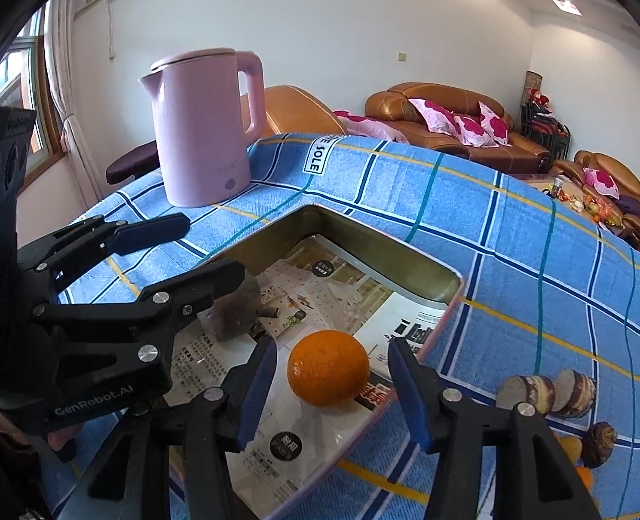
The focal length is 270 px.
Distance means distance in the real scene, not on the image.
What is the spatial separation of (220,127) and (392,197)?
0.236 meters

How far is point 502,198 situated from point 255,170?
0.358 m

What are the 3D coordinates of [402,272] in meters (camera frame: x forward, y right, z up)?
(0.198, 0.064, -0.009)

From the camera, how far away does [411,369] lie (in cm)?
8.7

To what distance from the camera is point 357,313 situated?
0.196m

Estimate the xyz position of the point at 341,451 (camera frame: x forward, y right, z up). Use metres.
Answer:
(0.087, 0.008, -0.078)

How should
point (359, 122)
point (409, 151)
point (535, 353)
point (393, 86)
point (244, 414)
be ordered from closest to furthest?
point (244, 414)
point (535, 353)
point (409, 151)
point (359, 122)
point (393, 86)

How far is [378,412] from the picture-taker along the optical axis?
100mm

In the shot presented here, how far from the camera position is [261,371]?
0.305 feet

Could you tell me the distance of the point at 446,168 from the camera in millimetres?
274

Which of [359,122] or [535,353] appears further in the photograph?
[359,122]

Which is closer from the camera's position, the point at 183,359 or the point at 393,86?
the point at 183,359

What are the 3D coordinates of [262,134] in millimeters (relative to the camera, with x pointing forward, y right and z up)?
(409, -100, 216)

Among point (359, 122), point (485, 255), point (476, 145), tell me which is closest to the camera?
point (485, 255)

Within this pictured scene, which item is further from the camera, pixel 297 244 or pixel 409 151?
pixel 409 151

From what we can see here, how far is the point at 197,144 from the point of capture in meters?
0.289

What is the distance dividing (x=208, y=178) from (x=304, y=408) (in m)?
0.302

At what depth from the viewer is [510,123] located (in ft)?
7.648

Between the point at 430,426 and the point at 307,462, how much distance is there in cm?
9.2

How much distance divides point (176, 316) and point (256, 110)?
0.392 meters

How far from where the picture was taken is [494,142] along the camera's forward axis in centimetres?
193.0

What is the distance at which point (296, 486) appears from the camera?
10.2 cm

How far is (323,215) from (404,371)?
0.167 m
